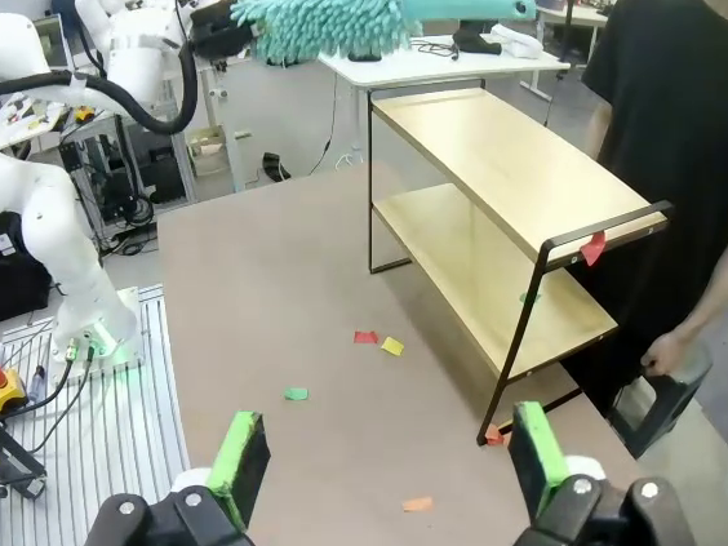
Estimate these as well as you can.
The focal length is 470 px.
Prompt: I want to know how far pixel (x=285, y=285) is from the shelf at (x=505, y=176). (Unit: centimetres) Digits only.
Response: 49.2

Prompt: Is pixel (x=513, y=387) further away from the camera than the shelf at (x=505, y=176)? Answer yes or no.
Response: Yes.

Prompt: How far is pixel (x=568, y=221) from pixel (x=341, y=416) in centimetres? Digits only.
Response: 41.4

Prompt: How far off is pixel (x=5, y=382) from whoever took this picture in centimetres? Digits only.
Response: 81.9

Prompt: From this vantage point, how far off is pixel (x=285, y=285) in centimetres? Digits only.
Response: 87.2

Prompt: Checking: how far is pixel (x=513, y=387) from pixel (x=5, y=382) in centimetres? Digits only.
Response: 103.6

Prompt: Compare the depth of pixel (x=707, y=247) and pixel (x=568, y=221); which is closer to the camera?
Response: pixel (x=568, y=221)

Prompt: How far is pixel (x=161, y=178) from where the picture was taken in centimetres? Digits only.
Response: 242.3

